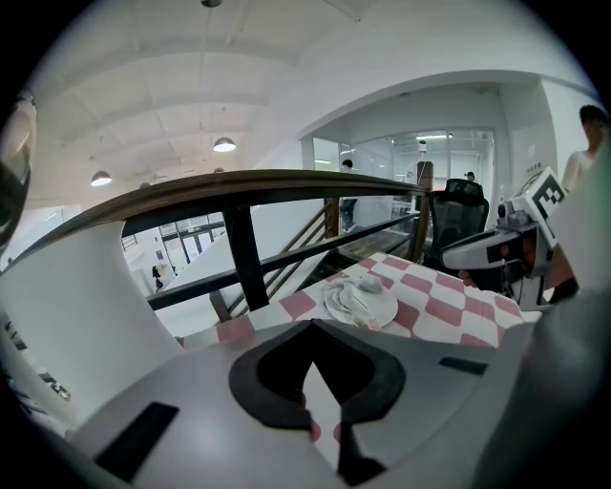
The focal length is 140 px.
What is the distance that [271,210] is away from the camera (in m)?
1.880

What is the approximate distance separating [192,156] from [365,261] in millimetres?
6357

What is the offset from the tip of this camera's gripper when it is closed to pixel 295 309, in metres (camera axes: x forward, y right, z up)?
(0.178, -0.034, -0.078)

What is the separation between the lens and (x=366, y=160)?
3.449m

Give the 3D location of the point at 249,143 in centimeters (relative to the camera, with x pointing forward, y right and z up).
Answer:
(378.6, -183.7, 328.7)

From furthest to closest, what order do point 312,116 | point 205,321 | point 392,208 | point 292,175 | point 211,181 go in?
1. point 392,208
2. point 312,116
3. point 205,321
4. point 292,175
5. point 211,181

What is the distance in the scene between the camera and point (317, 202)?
226.1 cm

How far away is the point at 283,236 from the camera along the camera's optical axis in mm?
2040

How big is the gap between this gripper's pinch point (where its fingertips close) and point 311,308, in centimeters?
19.4

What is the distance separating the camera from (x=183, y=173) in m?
3.873

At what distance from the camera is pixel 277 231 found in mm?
1980

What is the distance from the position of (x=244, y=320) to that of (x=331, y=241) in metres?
0.357

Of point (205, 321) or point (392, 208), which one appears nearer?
point (205, 321)

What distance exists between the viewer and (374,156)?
323.3cm

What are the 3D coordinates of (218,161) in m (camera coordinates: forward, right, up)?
(4.414, -3.359, 3.220)

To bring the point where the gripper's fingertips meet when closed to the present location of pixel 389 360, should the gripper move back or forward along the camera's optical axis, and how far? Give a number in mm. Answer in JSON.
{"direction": "back", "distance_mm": 61}

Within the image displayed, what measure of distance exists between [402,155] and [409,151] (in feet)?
0.614

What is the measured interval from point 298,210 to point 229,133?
3.926 m

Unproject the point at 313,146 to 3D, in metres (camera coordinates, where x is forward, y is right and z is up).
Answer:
(2.895, 0.131, 2.314)

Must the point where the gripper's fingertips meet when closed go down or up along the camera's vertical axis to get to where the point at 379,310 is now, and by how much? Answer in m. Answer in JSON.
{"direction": "down", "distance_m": 0.072}

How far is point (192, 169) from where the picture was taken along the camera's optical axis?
399.0 centimetres

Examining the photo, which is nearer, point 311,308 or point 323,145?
point 311,308

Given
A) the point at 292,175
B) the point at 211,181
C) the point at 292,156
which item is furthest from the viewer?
the point at 292,156

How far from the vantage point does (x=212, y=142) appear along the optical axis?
3.593m

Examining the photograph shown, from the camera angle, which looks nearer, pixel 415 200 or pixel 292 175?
pixel 292 175

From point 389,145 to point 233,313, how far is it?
187.44 inches

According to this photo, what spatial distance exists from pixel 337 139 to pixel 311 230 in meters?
2.700
